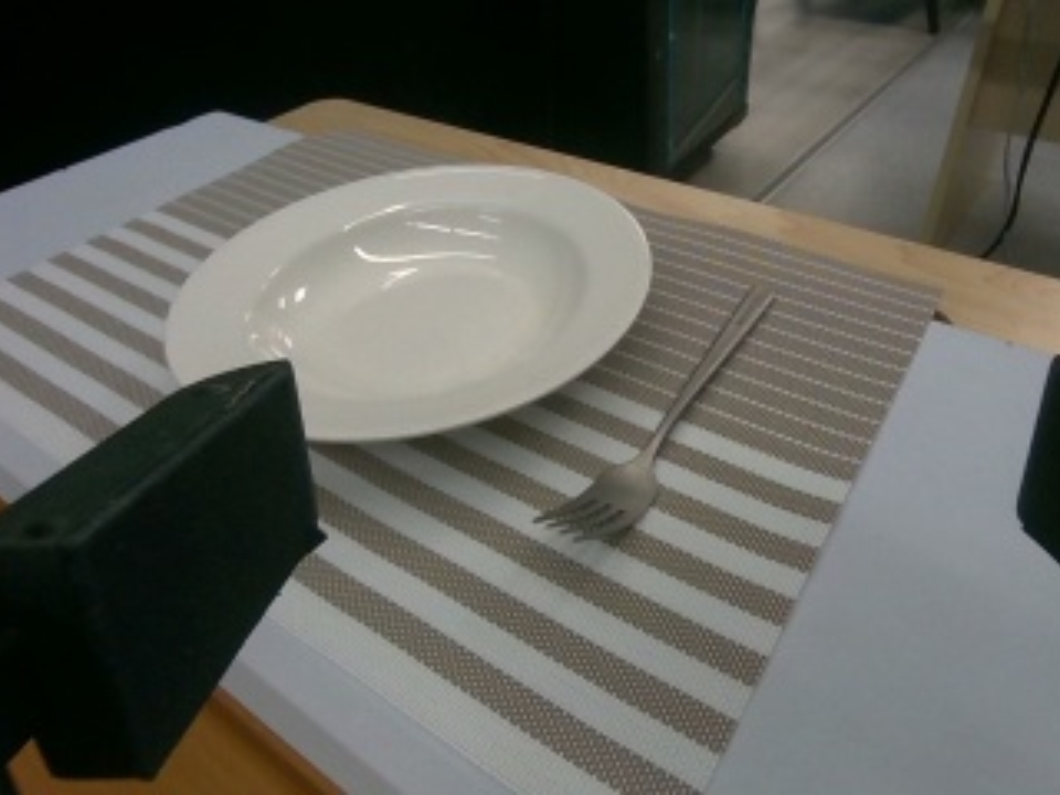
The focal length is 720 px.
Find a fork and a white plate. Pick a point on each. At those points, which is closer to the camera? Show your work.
Fork: pixel (660, 435), depth ≈ 28.8 cm
White plate: pixel (405, 293), depth ≈ 36.5 cm
Depths: 28.8 < 36.5
Closer to the camera: fork
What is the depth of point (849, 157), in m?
2.05
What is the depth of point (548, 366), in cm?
28.0
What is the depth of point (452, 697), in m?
0.22
